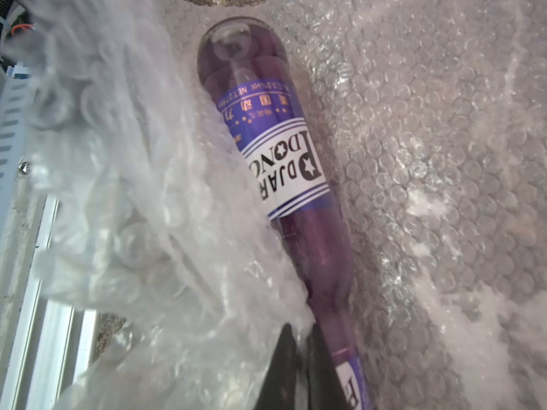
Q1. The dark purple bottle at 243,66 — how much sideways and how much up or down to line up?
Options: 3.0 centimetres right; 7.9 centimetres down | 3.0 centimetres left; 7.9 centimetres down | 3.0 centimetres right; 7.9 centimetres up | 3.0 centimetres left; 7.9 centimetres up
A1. 3.0 centimetres left; 7.9 centimetres up

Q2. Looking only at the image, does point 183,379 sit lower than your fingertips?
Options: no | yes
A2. yes

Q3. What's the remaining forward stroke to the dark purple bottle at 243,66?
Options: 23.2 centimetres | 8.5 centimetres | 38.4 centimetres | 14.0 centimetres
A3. 8.5 centimetres

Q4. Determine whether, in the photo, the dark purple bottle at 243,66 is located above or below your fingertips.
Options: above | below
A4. above

